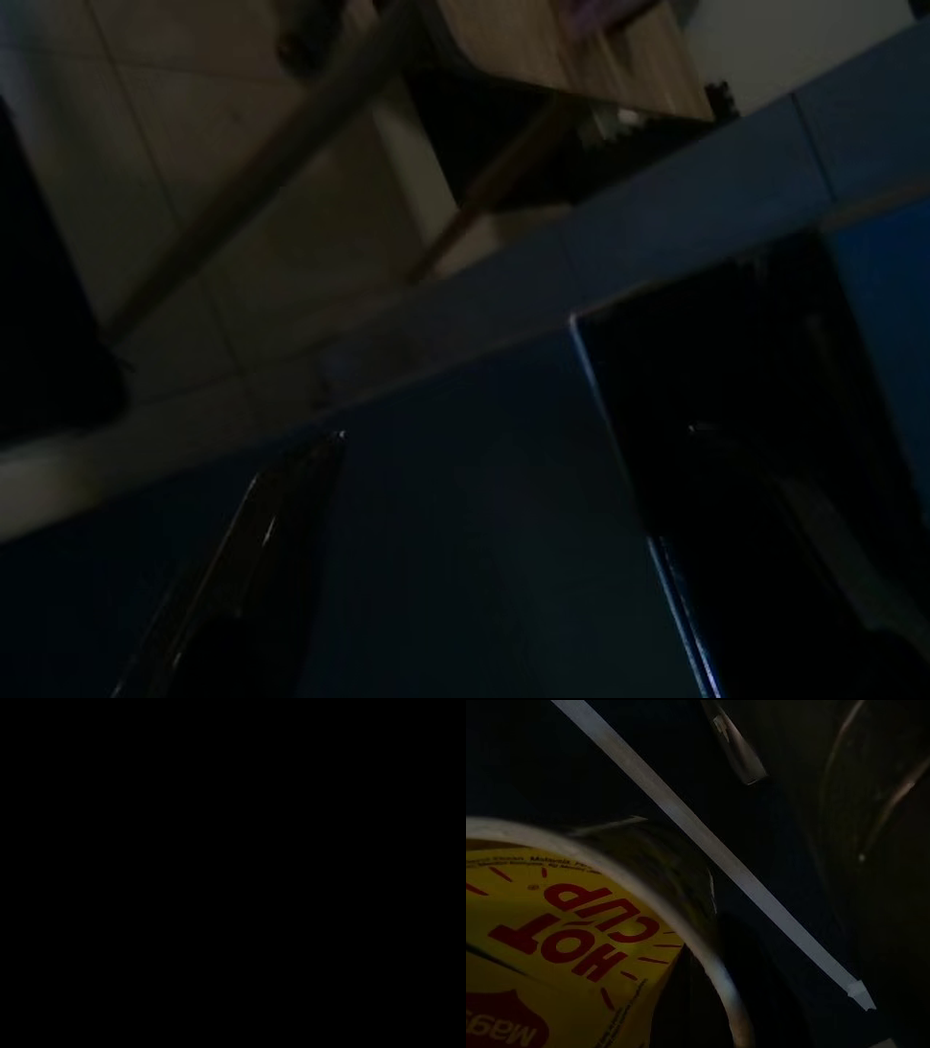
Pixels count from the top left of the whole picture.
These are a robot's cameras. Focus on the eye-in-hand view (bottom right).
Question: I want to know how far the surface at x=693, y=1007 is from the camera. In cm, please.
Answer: Roughly 6.2 centimeters

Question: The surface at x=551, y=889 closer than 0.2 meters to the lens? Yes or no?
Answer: Yes

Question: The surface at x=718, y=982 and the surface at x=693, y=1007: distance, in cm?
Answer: Roughly 0.6 centimeters

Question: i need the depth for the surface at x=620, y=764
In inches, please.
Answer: Roughly 20.6 inches

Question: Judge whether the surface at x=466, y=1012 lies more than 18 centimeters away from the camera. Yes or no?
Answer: No

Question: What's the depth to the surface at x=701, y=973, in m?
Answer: Roughly 0.067 meters

